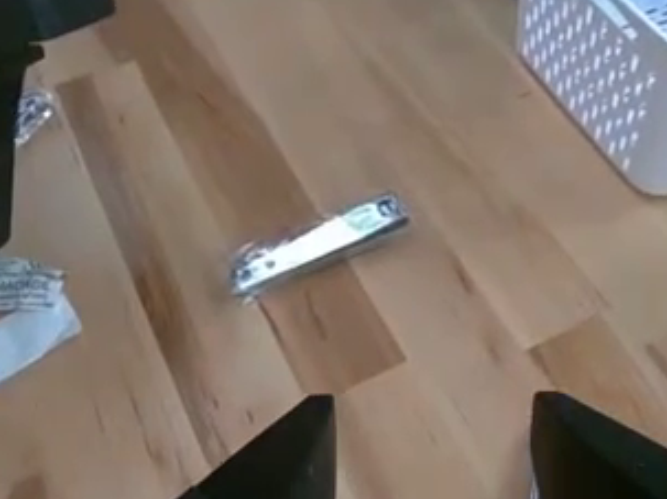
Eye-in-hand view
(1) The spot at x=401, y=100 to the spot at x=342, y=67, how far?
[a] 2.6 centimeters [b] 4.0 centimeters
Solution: b
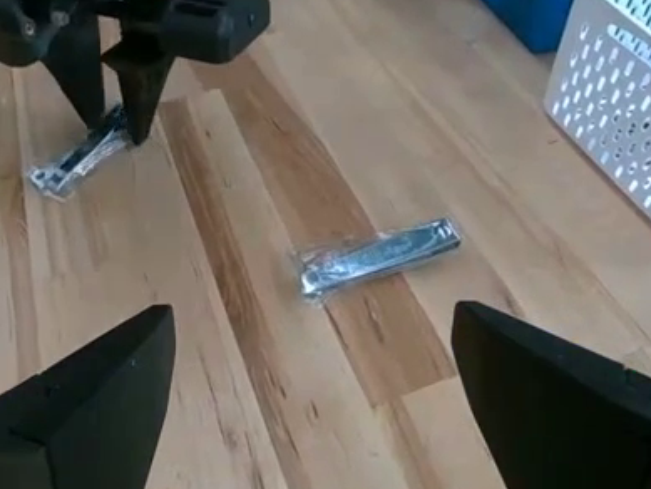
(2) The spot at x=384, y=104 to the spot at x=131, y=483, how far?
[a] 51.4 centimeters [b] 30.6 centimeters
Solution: b
